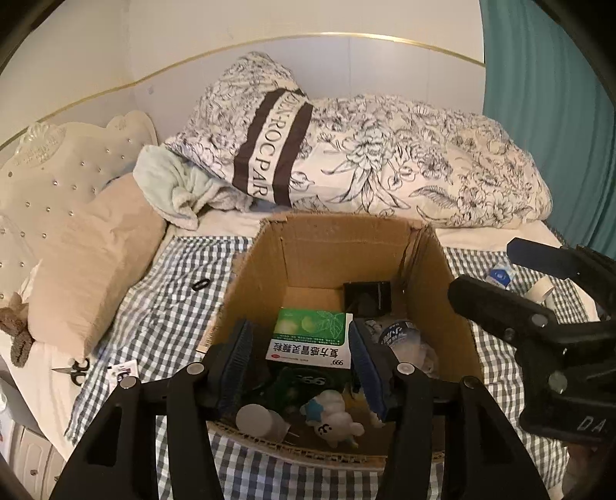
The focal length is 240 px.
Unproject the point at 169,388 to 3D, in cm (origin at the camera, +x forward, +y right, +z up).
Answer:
(6.3, -4.3, -4.2)

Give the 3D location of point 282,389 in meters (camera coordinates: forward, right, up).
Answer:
(0.237, -0.018, -0.139)

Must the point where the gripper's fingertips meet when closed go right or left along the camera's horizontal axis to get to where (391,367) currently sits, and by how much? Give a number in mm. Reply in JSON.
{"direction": "right", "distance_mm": 35}

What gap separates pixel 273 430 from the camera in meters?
0.172

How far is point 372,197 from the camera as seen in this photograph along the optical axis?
0.470 m

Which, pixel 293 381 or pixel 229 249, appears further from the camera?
pixel 229 249

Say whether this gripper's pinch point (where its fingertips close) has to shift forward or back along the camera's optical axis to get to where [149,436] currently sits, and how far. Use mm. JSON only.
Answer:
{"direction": "back", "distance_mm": 80}

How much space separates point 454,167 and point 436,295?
0.430 meters

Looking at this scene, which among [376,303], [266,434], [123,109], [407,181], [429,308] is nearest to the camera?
[266,434]

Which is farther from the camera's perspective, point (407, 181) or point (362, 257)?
point (407, 181)

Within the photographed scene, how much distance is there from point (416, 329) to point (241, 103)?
25.23 inches

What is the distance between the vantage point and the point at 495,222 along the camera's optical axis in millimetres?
474

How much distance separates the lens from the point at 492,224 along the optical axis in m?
0.479

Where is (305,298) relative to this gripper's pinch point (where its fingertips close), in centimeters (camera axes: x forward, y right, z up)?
(25.8, 1.2, -2.2)

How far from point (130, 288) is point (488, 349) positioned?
667mm

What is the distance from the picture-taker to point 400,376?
0.231ft

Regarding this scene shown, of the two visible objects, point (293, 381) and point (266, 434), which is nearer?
point (266, 434)

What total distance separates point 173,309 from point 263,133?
1.298 feet

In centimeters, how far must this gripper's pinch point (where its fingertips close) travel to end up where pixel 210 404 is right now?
7.4

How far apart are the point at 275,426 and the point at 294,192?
0.424 metres

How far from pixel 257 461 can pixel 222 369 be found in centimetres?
23.7

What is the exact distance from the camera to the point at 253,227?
566mm

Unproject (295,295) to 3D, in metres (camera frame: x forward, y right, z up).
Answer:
(0.395, -0.004, -0.053)

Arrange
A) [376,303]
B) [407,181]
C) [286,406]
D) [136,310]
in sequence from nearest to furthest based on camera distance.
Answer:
[286,406], [376,303], [136,310], [407,181]

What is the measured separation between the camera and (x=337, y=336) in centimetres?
25.2

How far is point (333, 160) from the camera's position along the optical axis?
45.6cm

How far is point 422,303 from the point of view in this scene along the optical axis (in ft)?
0.943
